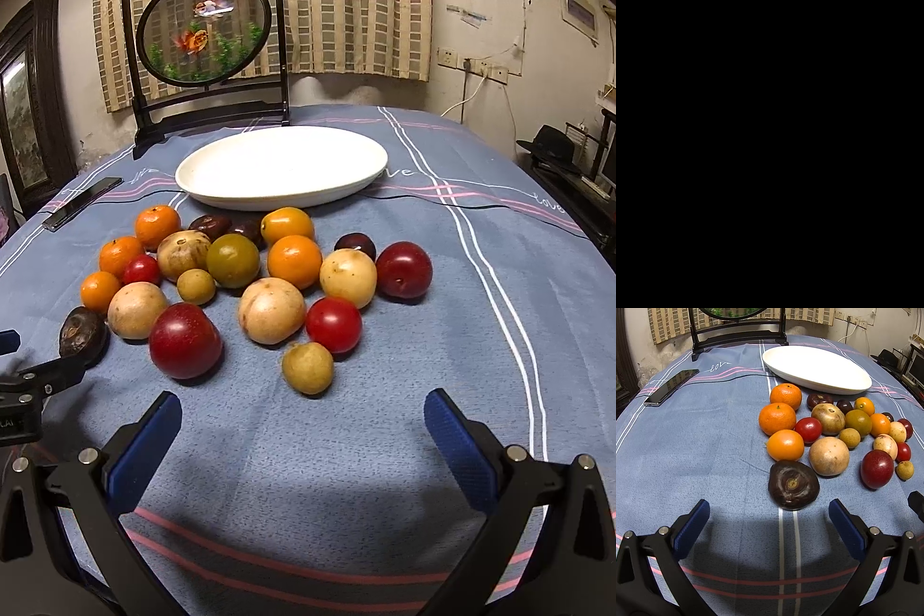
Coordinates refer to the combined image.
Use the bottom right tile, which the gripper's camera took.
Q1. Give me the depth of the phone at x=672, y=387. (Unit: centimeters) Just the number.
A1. 24.8

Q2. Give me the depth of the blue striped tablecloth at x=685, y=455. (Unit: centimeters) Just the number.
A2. 15.9

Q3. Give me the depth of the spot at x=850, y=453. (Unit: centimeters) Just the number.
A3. 16.2

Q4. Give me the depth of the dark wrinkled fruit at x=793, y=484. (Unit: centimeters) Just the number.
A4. 12.1

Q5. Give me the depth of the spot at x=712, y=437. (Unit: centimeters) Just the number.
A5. 17.5

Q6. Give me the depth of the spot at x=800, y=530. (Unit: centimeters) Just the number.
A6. 11.5

